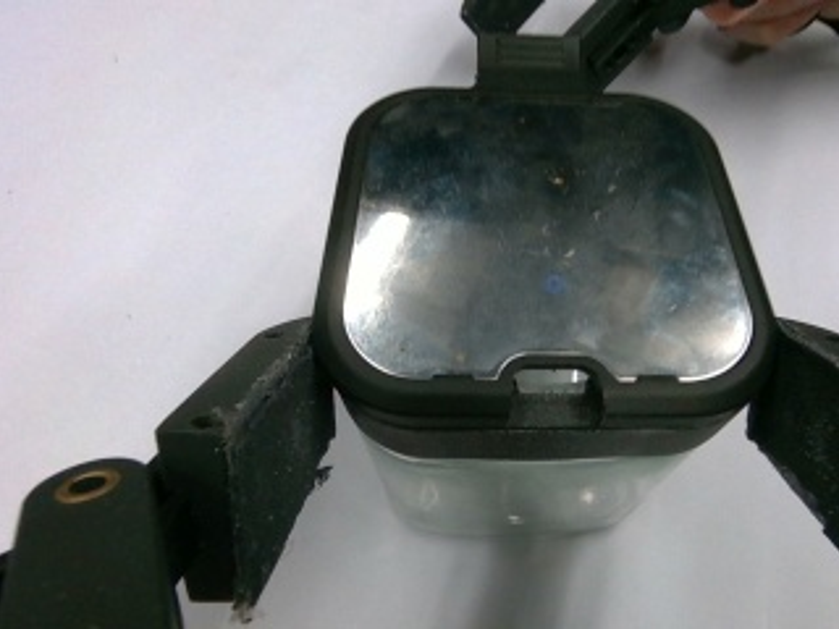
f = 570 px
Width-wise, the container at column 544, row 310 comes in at 0.065 meters.
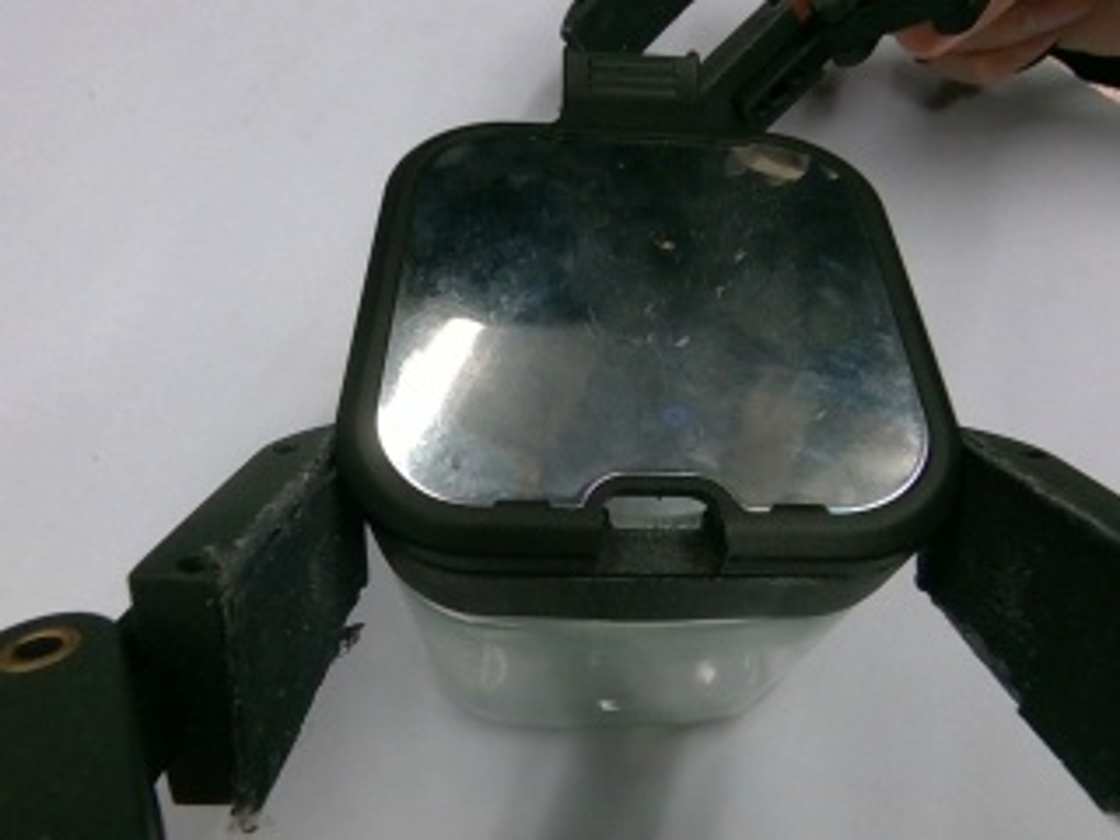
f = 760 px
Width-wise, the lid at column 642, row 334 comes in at 0.061 meters.
